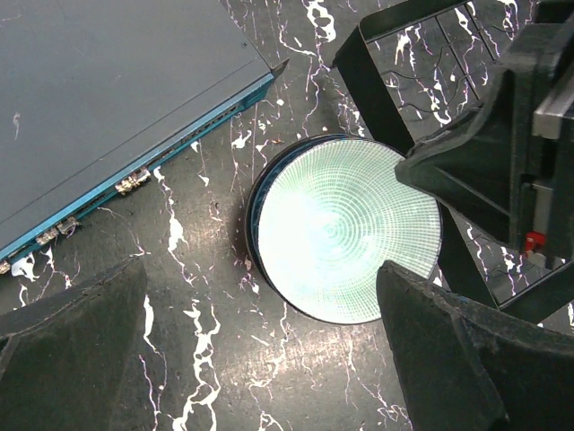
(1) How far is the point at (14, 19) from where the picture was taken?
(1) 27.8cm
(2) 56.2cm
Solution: (1) 27.8cm
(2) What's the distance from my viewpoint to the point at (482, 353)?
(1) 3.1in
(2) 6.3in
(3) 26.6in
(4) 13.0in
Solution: (1) 3.1in
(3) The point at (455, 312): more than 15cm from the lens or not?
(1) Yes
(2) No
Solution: (2) No
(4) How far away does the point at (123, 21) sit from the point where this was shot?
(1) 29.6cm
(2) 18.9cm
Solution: (1) 29.6cm
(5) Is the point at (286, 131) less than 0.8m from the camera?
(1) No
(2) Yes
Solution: (2) Yes
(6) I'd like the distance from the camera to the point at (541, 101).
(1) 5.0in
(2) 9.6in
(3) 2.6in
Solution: (1) 5.0in
